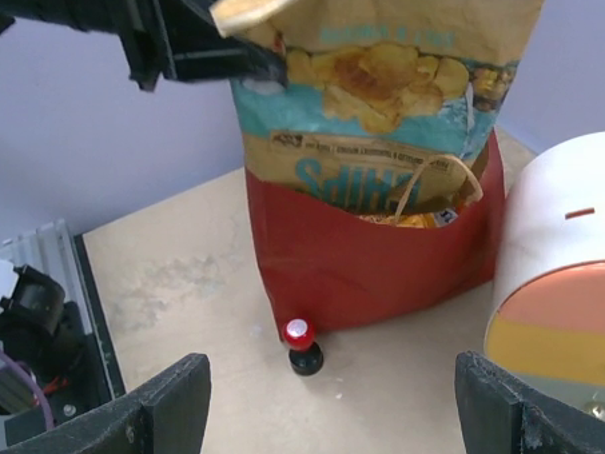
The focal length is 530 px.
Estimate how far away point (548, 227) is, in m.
0.435
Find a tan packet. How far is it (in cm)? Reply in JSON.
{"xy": [402, 63], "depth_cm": 37.0}
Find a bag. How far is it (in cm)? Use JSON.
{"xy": [337, 270], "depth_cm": 52.7}
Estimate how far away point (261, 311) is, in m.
0.711
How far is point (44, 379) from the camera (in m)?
0.656
